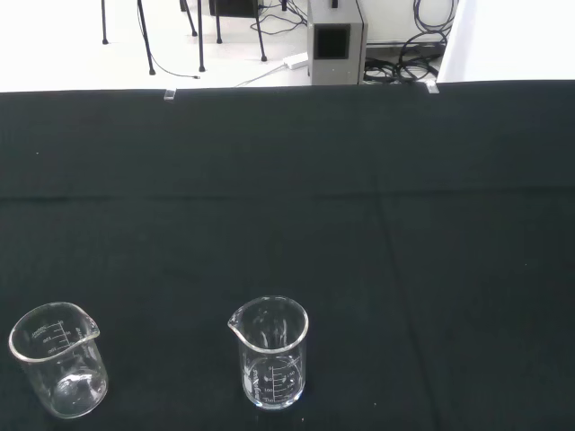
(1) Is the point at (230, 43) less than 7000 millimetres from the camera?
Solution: Yep
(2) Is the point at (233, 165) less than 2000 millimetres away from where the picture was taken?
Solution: Yep
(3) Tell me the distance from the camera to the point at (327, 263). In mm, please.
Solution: 693
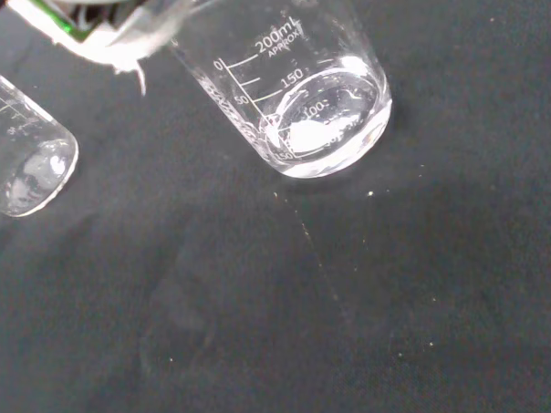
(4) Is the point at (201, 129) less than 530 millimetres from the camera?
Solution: Yep
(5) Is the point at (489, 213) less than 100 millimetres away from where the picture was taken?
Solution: Nope
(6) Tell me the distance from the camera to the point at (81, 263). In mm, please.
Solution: 282
